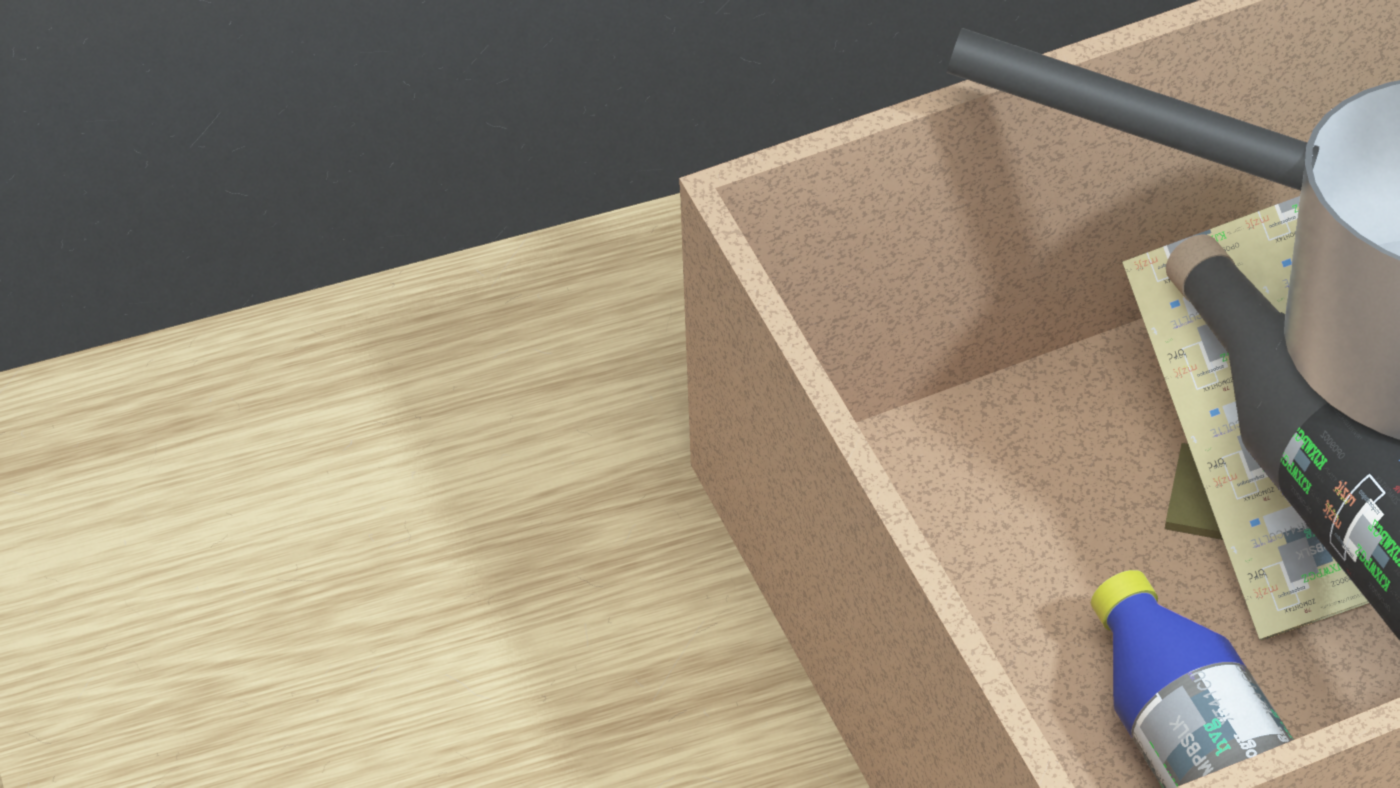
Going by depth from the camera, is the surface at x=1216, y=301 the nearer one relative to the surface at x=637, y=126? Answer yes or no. yes
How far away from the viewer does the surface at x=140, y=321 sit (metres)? 2.11 m
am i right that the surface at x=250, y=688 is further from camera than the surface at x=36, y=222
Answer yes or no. no
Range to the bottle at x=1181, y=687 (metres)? 1.60 m
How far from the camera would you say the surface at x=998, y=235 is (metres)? 1.72 m
